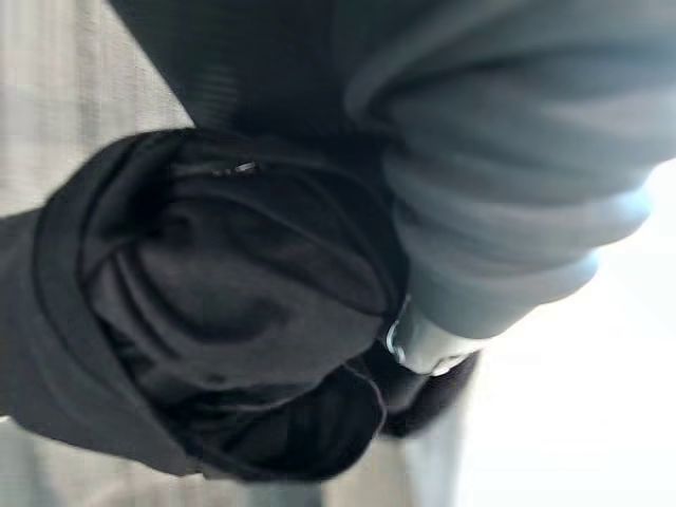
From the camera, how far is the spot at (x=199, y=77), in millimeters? ~83 mm.
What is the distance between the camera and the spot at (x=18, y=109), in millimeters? ~482 mm.
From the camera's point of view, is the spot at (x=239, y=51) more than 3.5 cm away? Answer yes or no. Yes.
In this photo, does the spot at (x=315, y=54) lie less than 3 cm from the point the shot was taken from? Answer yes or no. No.
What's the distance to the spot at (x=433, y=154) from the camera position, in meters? ~0.06 m.
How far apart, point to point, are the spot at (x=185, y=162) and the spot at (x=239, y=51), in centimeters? ~3 cm.
